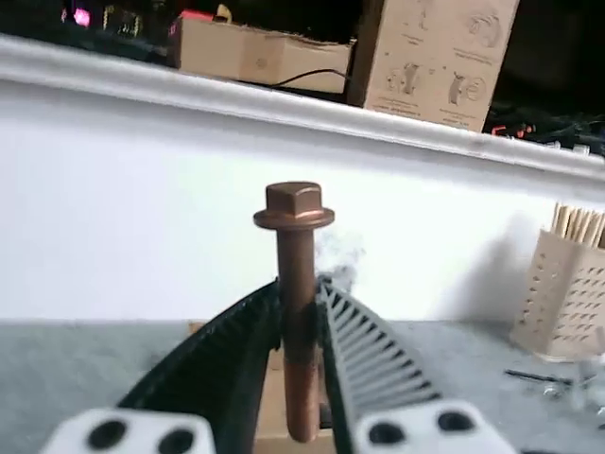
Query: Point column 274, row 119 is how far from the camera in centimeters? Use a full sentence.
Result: Looking through the camera, point column 274, row 119 is about 45.8 cm away.
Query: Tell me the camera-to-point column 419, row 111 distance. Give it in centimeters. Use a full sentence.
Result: Looking through the camera, point column 419, row 111 is about 57.8 cm away.
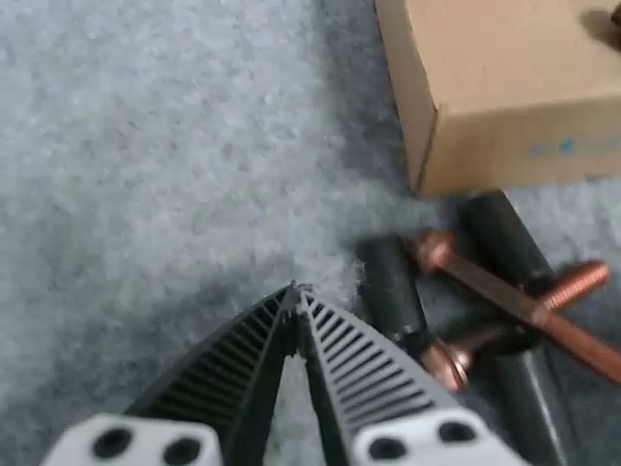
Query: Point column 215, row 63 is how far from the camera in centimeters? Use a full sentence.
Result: Looking through the camera, point column 215, row 63 is about 22.0 cm away.
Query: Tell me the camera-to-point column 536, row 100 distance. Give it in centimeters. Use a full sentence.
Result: Looking through the camera, point column 536, row 100 is about 12.7 cm away.
